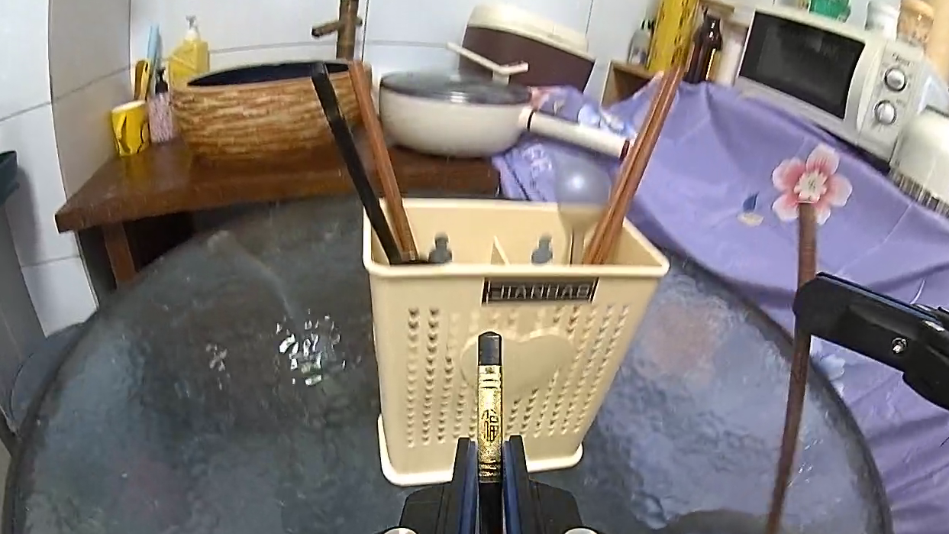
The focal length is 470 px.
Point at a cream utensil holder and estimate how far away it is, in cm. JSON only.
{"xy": [567, 323], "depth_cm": 22.3}
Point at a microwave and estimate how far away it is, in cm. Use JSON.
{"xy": [856, 82], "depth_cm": 59.6}
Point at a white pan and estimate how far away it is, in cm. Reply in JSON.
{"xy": [431, 113], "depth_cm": 70.7}
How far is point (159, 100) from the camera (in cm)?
71.0
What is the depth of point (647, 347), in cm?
42.9
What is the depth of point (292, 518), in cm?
24.6
